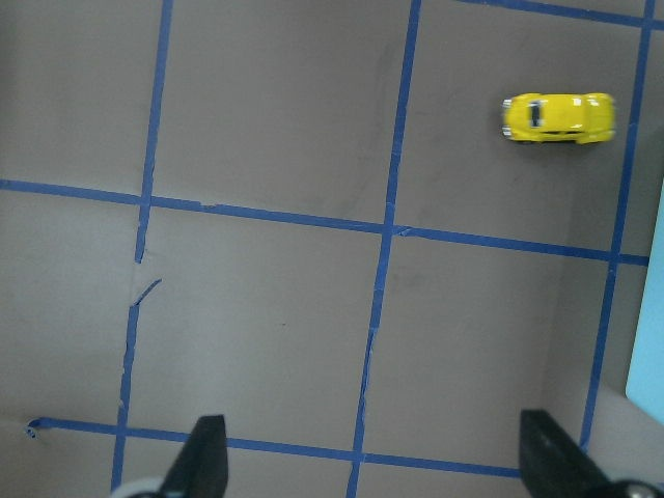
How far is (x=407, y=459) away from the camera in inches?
19.87

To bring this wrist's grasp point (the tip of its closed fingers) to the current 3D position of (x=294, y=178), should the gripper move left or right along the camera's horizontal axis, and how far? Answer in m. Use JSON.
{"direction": "left", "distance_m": 0.052}

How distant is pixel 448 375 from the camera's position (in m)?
0.500

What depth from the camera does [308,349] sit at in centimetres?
49.6

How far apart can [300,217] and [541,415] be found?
0.371 m

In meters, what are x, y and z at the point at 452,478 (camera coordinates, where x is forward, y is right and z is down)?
(0.508, 0.125, 0.242)

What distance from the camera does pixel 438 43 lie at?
0.480m

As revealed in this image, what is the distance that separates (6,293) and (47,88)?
0.209 metres

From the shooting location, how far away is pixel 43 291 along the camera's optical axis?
488 millimetres

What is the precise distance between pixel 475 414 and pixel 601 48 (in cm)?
39.5

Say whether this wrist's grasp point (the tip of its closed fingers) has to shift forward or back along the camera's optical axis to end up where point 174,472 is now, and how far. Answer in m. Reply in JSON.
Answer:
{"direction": "back", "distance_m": 0.048}

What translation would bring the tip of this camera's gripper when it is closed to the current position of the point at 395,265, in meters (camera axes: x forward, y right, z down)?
(0.332, 0.051, -0.041)

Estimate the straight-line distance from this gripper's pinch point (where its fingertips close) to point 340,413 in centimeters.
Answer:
35.9

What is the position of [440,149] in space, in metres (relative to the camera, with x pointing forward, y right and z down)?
(0.487, 0.107, -0.100)

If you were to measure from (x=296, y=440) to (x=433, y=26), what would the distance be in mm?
443

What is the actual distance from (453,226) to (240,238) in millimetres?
217

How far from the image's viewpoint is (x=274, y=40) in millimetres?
477

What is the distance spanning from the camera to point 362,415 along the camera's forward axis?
0.501 metres

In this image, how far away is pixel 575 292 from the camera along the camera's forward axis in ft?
1.633

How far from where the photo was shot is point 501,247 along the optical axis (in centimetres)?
49.4

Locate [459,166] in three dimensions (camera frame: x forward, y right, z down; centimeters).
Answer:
(48.8, 12.6, -8.4)

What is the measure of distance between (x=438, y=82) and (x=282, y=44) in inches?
6.27
